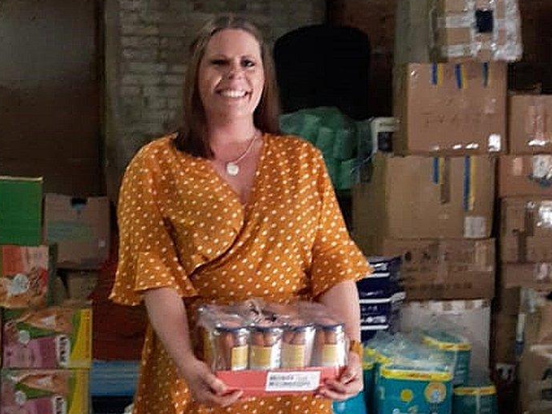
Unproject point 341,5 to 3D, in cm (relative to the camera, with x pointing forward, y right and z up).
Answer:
(580, 39, 121)

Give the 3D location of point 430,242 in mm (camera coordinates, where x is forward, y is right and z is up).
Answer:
(3951, 628, -145)

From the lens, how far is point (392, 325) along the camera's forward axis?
384 centimetres

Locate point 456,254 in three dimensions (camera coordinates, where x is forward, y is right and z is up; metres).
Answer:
(3.97, 0.74, -0.19)

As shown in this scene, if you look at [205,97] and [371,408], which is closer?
[205,97]

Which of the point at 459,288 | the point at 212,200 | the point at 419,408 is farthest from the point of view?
the point at 459,288

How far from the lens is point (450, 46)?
12.6 feet

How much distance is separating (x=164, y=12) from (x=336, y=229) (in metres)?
4.03

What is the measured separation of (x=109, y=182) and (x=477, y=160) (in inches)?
102

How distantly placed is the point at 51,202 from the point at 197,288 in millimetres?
3385

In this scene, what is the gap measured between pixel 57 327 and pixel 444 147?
1.70m

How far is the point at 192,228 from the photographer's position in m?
1.68

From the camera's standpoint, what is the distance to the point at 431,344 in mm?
3672

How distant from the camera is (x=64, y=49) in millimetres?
5817

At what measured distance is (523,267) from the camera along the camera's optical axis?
403cm

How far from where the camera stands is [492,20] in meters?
3.86

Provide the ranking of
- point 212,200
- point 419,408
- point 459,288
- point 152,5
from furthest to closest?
point 152,5, point 459,288, point 419,408, point 212,200

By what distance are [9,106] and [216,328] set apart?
15.1 feet

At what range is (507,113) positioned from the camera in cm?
404

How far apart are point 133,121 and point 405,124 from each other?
2129mm

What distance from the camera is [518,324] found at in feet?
13.0

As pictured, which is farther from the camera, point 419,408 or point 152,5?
point 152,5

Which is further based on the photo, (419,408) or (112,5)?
(112,5)
